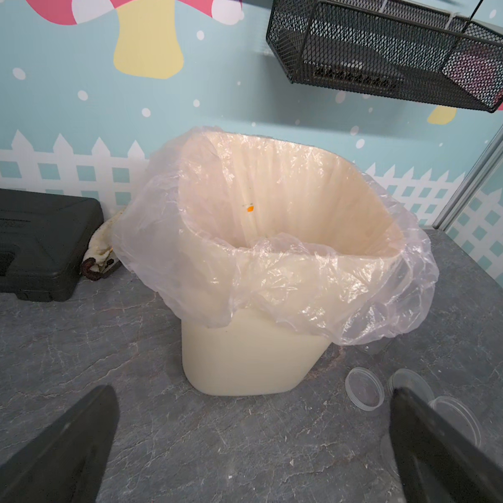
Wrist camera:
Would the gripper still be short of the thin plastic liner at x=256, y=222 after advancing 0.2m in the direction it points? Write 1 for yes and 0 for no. 1
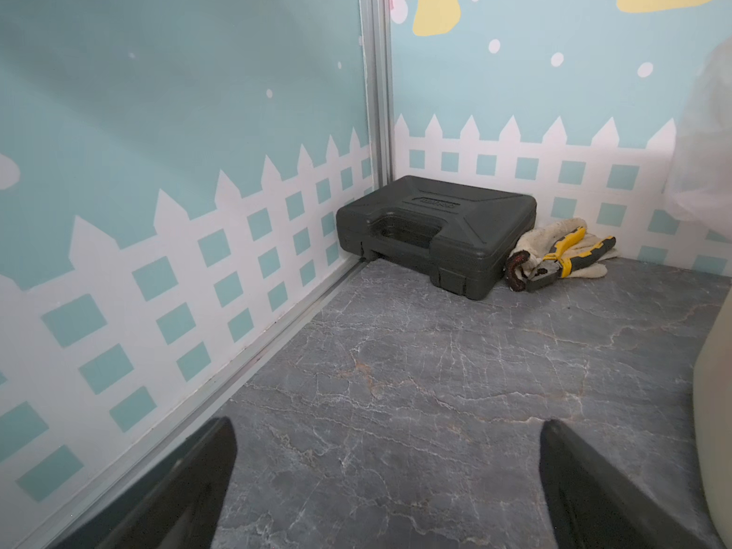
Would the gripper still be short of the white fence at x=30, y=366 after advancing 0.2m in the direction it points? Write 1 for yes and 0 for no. 0
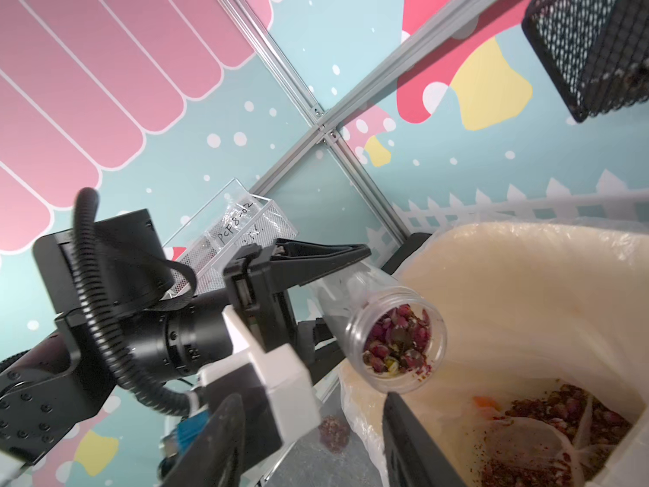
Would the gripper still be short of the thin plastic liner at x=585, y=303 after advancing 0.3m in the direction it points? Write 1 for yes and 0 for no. 0
